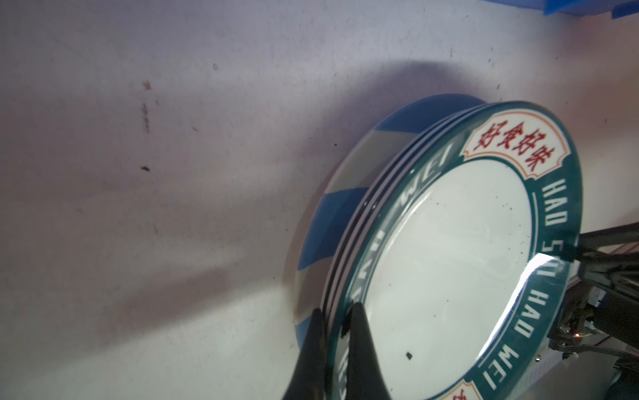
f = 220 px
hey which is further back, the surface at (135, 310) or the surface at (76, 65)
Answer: the surface at (135, 310)
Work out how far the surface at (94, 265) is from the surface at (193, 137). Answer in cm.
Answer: 6.1 centimeters
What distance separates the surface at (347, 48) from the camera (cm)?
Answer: 10.6 centimeters
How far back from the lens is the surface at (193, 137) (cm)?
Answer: 9.1 centimeters
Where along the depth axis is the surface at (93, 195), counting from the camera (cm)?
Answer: 8.3 centimeters
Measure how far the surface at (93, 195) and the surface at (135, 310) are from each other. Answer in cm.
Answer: 4.9 centimeters
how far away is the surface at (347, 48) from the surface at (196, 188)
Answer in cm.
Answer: 9.1 centimeters
